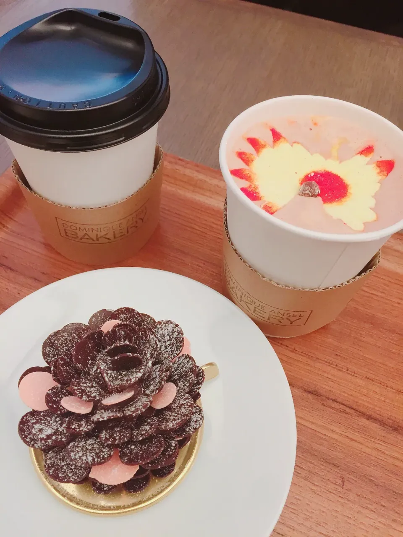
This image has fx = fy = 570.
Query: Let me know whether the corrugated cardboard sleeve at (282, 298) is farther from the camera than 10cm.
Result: Yes.
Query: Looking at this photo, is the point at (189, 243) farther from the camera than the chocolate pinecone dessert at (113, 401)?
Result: Yes.
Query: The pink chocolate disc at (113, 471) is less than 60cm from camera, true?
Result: Yes.
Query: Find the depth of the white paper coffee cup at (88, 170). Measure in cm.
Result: 30.0cm.
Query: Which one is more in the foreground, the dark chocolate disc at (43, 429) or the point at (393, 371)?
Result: The dark chocolate disc at (43, 429).
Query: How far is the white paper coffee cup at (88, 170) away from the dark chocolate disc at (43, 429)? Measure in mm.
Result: 132mm.
